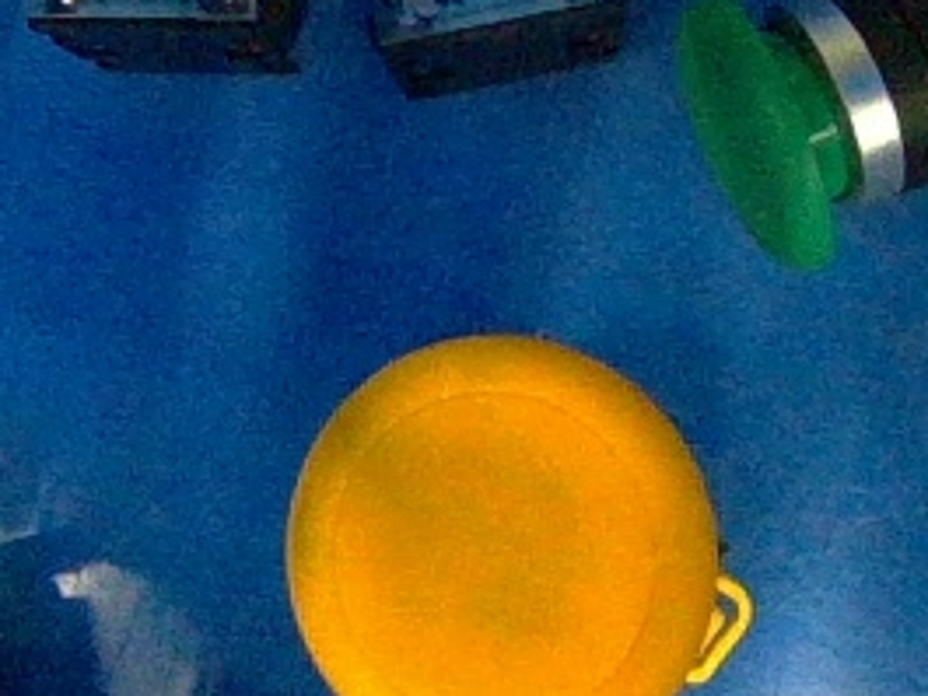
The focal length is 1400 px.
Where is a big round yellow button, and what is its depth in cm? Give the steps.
Location: (506, 529)
Endpoints: (312, 652), (694, 462)
Size in the image = sqrt((694 - 312)^2 + (652 - 462)^2) = 427 px
True size ≈ 3.8 cm
Distance from the camera = focal length * true size / size in the image = 1400 * 3.8 / 427 = 12.5 cm
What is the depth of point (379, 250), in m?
0.205
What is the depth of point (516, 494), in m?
0.122
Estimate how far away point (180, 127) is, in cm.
21.3
